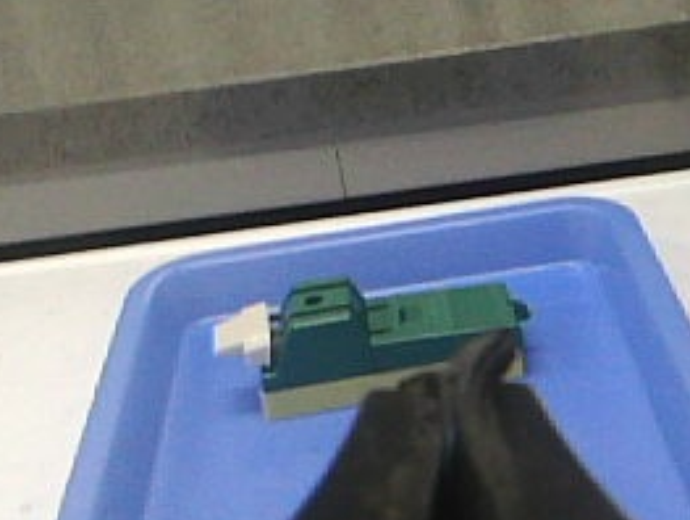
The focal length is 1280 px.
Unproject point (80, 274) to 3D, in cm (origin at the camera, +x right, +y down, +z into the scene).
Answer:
(-15.1, 0.8, 75.4)

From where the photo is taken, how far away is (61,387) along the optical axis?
653 millimetres

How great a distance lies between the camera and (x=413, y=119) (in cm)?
74.1

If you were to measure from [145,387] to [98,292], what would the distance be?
5.43 inches

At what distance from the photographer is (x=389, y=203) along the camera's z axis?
0.775m

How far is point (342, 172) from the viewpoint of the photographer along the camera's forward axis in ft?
2.499

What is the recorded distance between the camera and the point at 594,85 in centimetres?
72.5

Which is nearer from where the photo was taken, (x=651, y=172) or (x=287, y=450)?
(x=287, y=450)

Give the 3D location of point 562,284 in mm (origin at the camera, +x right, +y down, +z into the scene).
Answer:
(110, 13, 647)

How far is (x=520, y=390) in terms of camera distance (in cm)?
11.3

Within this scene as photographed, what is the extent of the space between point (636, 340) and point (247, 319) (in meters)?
0.176

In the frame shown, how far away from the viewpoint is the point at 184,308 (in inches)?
26.43

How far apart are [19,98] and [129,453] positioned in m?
0.279

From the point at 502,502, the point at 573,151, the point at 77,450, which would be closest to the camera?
the point at 502,502

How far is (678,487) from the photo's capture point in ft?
1.624

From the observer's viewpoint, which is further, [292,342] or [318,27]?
[318,27]

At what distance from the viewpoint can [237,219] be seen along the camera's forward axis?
78.1 centimetres

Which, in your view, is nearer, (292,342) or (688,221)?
(292,342)

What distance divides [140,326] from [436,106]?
0.217 meters

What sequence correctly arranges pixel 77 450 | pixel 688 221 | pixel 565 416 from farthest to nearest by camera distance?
pixel 688 221 → pixel 77 450 → pixel 565 416

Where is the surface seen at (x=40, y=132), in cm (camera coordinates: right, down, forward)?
(-17.3, -7.3, 74.7)

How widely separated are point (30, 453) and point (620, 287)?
0.284m

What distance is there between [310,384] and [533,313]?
12.1 centimetres
